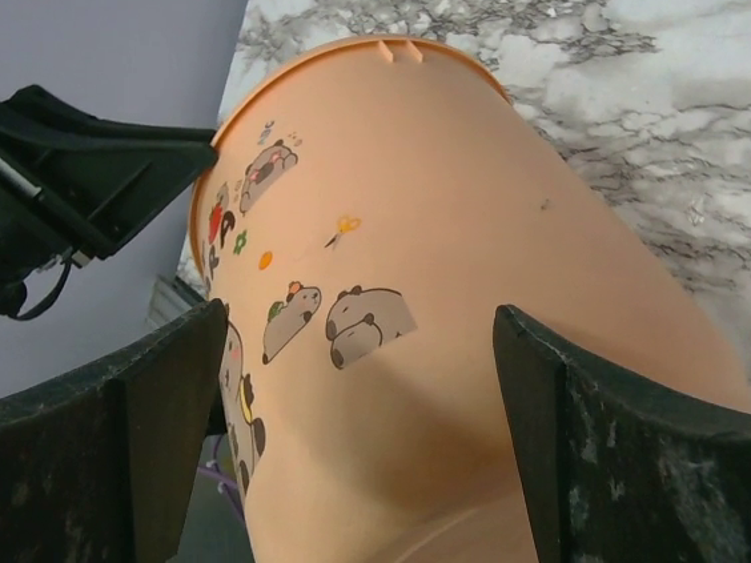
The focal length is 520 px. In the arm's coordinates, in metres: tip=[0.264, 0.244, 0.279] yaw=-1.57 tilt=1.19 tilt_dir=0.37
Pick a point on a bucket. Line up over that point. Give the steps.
Bucket: at (380, 202)
Spot straight below the gripper: (402, 317)
Error right in the picture ~ -0.023 m
Error up in the picture ~ 0.045 m
Picture right, in the arm's axes = (cos(yaw), sin(yaw)) = (cos(-1.57), sin(-1.57)) = (0.001, -1.000)
Picture up, in the arm's axes = (-sin(yaw), cos(yaw)) = (1.000, 0.001)
Move = error right * picture right + error up * picture up = -0.023 * (0.001, -1.000) + 0.045 * (1.000, 0.001) = (0.045, 0.023) m
Goal = tip + move = (0.264, 0.244) + (0.045, 0.023) = (0.309, 0.267) m
Length of the move = sqrt(0.045**2 + 0.023**2) = 0.051 m
Lined up before moving (within 0.02 m)? 0.051 >= 0.02, so no
